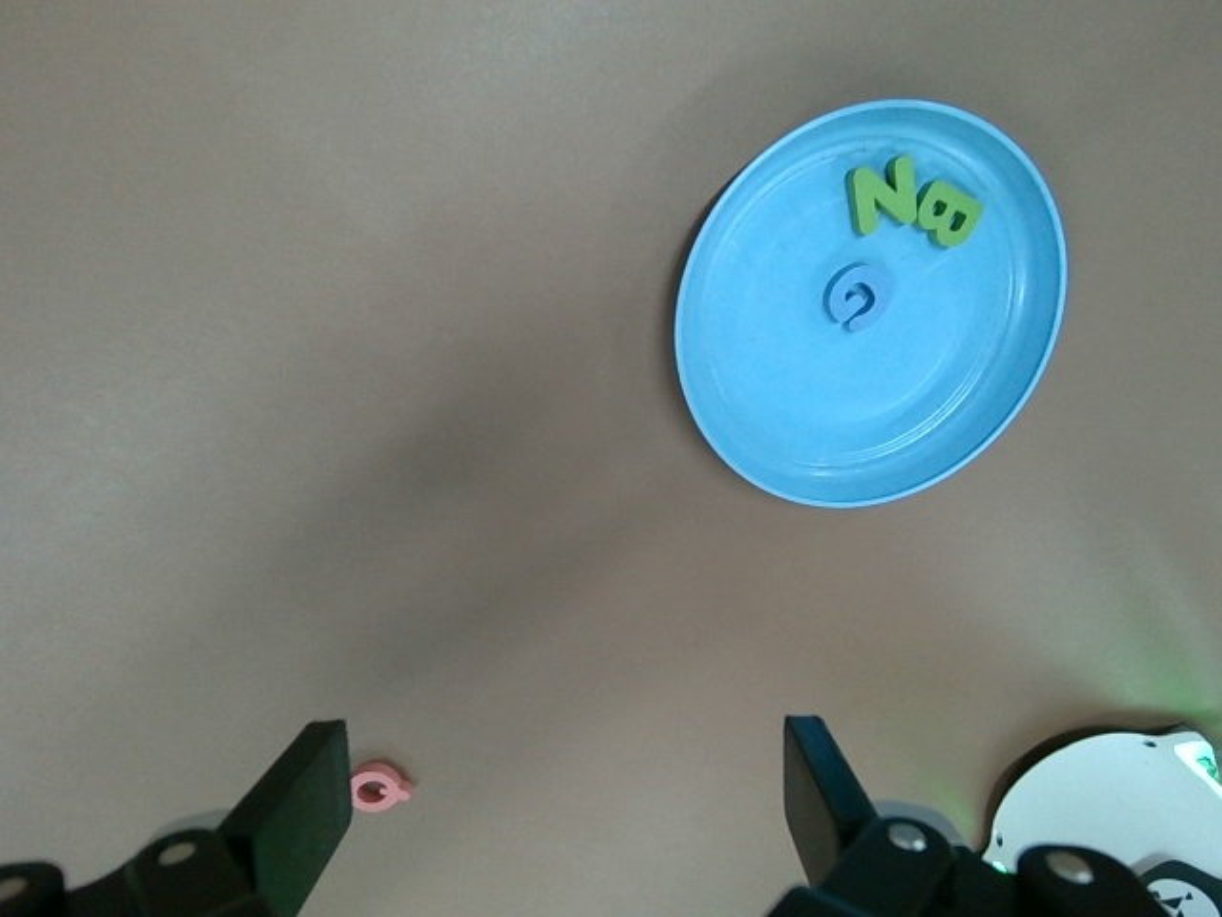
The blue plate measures 19.5 centimetres across.
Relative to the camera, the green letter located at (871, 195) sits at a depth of 34.8 centimetres.
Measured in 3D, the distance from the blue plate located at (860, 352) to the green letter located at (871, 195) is 7.9 centimetres.
